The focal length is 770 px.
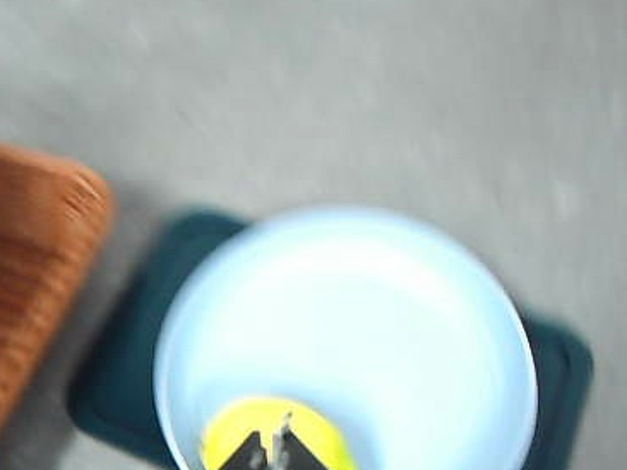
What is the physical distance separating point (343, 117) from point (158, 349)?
0.217 m

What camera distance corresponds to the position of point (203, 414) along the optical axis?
41.2 centimetres

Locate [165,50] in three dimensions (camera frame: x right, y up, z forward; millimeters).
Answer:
(-113, 140, 598)

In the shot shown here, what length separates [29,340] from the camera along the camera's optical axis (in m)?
0.384

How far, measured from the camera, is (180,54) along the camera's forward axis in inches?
23.43

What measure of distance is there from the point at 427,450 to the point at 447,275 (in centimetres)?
10.0

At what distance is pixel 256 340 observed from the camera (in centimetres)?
44.0

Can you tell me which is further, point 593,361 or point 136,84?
point 136,84

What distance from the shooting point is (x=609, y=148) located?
0.532 m

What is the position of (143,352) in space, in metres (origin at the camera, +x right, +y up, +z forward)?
(-0.100, -0.068, 0.443)

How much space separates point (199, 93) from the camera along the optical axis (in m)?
0.570

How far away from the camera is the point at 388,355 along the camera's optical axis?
434 mm

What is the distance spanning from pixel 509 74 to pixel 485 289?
0.209 metres

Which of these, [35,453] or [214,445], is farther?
[35,453]

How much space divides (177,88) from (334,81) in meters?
0.115

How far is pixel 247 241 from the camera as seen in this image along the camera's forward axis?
453 millimetres

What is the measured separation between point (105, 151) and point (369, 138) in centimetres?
18.3

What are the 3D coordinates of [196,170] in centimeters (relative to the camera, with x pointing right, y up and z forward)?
(-8.0, 4.4, 52.8)

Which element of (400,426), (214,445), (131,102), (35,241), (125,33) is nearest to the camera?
(214,445)

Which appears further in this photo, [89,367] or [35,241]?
[35,241]

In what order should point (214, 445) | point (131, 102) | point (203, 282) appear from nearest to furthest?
point (214, 445), point (203, 282), point (131, 102)

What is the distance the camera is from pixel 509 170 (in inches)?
20.61

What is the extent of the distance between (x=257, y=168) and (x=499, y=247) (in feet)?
0.548
